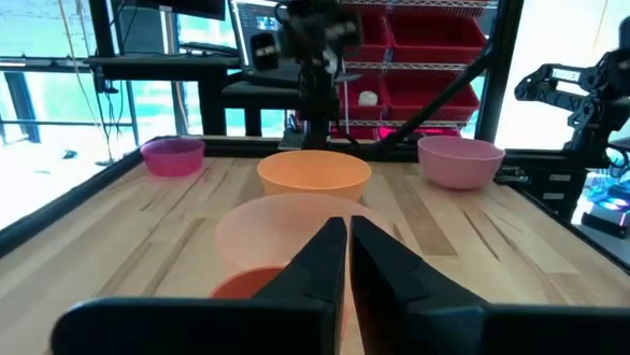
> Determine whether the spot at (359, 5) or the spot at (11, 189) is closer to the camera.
Closer: the spot at (359, 5)
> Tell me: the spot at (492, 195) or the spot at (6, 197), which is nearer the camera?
The nearer one is the spot at (492, 195).
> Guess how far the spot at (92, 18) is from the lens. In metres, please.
Roughly 1.06 metres.
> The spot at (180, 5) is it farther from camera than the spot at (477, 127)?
yes
